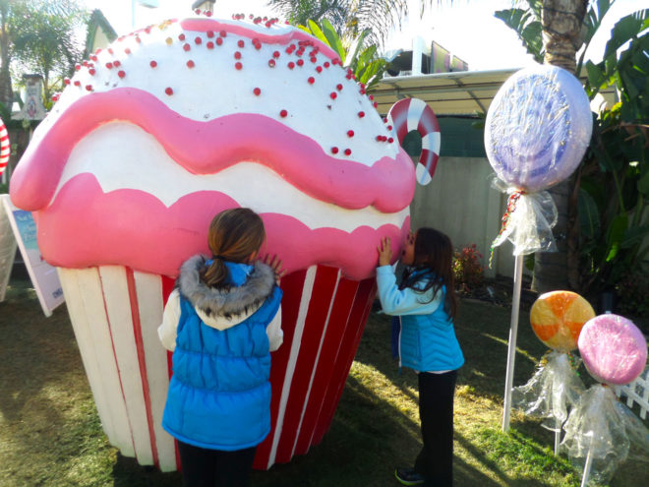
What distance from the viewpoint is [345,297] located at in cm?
237

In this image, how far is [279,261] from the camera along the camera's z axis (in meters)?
2.00

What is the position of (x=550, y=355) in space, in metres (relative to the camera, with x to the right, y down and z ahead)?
(1.30, 0.64, 2.91)

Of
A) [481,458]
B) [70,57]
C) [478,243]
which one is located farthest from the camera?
[70,57]

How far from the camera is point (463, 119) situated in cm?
821

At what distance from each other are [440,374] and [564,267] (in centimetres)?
419

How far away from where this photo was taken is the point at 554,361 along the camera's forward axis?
285 cm

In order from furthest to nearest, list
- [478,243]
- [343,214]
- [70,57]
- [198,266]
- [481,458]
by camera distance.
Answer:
[70,57] → [478,243] → [481,458] → [343,214] → [198,266]

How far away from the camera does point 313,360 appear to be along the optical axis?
2391 mm

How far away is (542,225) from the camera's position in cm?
300

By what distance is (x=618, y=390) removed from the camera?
9.02 ft

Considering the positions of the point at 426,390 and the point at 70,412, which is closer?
the point at 426,390

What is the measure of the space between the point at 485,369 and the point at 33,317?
169 inches

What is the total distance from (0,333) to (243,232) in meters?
3.93

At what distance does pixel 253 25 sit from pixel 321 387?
69.6 inches

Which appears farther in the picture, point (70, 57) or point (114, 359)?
point (70, 57)

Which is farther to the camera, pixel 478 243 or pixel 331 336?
pixel 478 243

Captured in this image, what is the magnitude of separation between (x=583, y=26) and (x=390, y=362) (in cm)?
419

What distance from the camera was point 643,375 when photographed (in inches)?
121

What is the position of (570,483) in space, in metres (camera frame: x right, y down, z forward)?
(1.33, 1.29, 2.73)

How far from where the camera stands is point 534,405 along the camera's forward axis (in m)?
2.94

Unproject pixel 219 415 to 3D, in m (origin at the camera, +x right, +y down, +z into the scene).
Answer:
(-0.36, 0.59, 1.73)

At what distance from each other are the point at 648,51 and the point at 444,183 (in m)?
3.21
